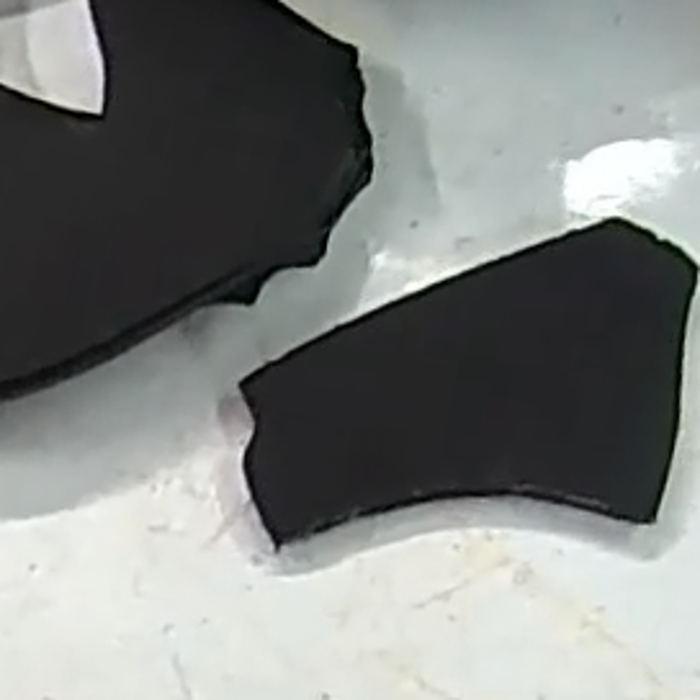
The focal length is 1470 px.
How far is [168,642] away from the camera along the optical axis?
0.443 meters

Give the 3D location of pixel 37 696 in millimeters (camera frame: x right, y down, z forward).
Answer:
(-92, 103, 438)

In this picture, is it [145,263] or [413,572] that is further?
[145,263]

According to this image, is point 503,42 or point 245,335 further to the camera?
point 503,42

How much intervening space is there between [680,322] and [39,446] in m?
0.209

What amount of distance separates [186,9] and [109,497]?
0.176 metres

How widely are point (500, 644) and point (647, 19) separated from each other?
24.0cm

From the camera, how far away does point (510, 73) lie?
1.763 feet

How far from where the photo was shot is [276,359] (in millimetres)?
478

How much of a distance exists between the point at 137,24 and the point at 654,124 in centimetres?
18.1

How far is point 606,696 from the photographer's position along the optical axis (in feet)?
1.376

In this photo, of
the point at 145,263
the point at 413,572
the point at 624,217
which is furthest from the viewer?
the point at 145,263

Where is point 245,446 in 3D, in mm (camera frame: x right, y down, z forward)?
(-33, 31, 470)

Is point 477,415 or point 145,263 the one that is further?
point 145,263

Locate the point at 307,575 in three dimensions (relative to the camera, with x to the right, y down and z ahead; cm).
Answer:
(-1.3, 6.9, 44.8)

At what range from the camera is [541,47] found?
541 mm

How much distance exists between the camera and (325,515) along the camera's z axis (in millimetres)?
452

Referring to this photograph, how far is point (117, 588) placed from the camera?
0.453 m

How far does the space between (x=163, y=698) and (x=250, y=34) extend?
0.755 ft

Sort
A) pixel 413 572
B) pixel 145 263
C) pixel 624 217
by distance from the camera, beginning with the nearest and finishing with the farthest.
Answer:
pixel 413 572 → pixel 624 217 → pixel 145 263

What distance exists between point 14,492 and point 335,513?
0.103m

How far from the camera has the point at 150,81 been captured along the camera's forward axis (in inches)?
20.46

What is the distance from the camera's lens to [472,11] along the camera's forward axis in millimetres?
555
